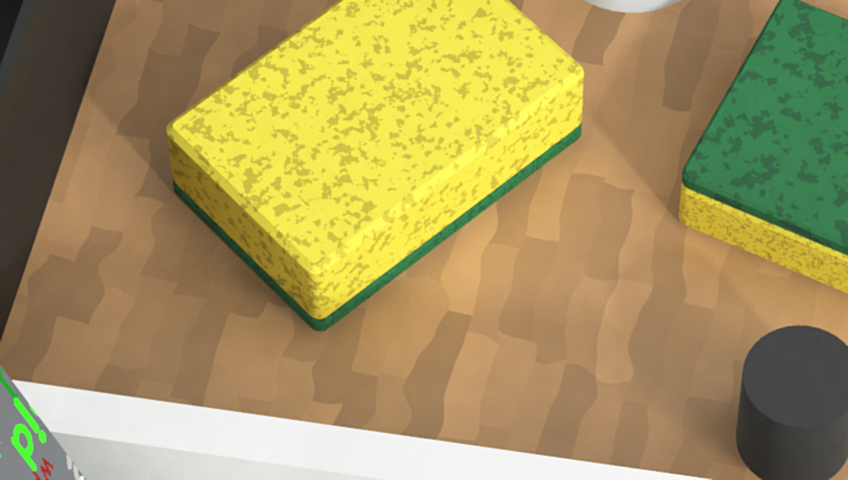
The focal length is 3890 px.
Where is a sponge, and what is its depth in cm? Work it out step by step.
Position in the image: (372, 142)
Opposite edges: (225, 243), (525, 16)
Span in pixels = sqrt((525 - 225)^2 + (243 - 16)^2) = 376 px
True span ≈ 10.7 cm
Depth = focal length * true span / span in pixels = 3890 * 10.7 / 376 = 110.7 cm
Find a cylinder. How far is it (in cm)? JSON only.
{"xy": [794, 405], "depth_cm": 104.0}
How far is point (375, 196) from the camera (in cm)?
107.8
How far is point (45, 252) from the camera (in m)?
1.110
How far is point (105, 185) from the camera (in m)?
1.122
